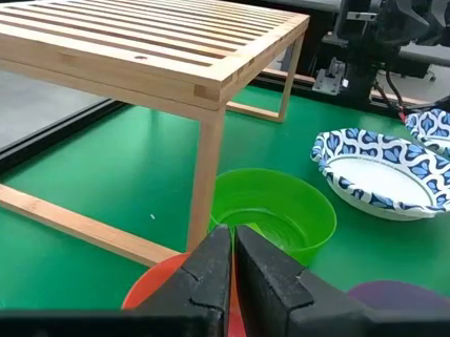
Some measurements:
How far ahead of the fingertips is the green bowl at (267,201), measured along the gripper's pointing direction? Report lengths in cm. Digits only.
23.7
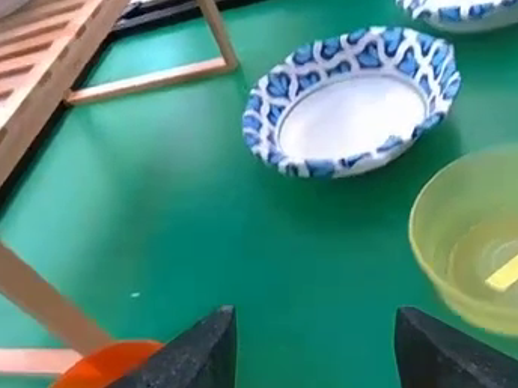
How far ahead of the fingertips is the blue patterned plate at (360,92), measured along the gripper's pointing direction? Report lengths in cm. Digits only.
38.9
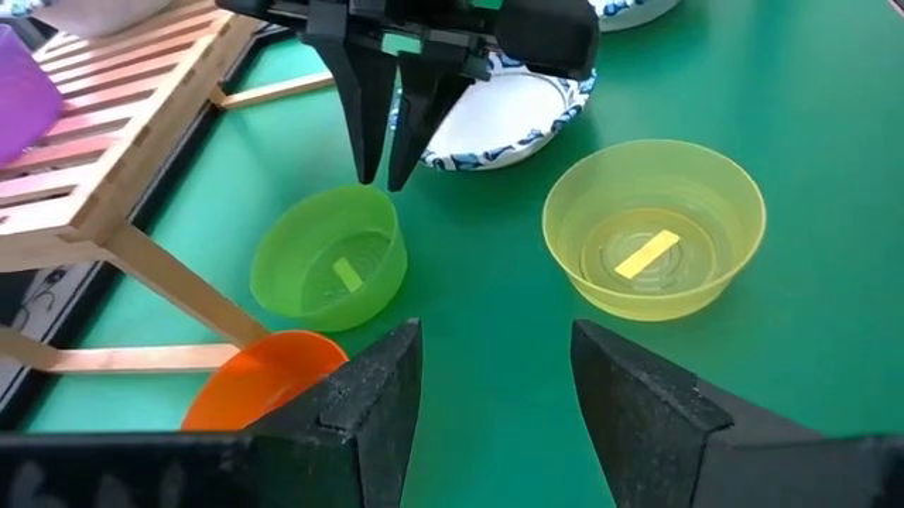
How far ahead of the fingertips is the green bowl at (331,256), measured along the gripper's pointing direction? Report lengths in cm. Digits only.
27.2
